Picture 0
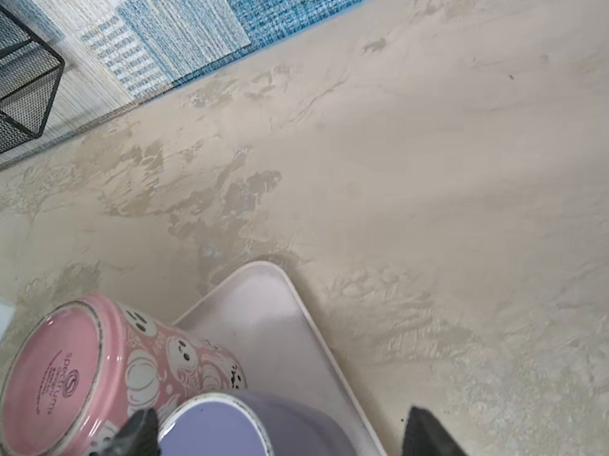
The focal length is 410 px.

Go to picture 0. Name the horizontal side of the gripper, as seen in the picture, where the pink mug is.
left
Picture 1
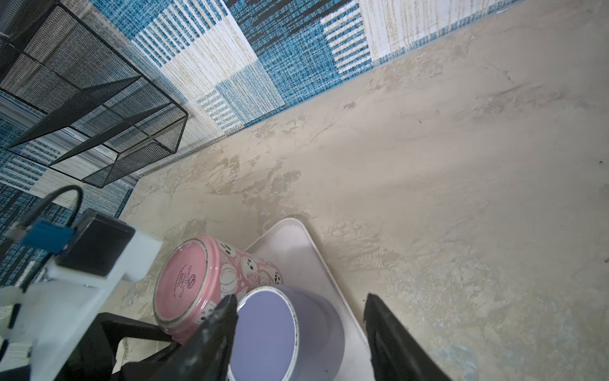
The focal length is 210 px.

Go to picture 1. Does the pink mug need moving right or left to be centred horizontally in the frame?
right
